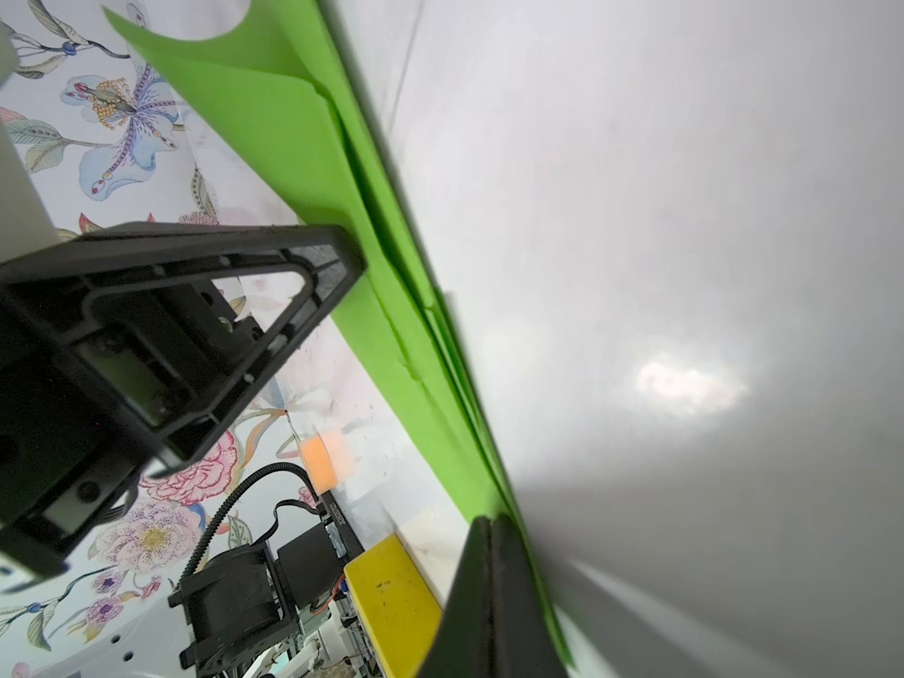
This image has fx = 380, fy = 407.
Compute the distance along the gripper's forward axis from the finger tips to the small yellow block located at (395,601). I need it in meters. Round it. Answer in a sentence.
The forward offset of the small yellow block located at (395,601) from the gripper's fingertips along the approach axis is 0.05 m.
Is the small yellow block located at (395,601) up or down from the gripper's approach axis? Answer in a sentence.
In the gripper frame, pointing straight at the small yellow block located at (395,601) requires the gripper to move down.
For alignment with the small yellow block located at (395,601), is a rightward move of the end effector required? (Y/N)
N.
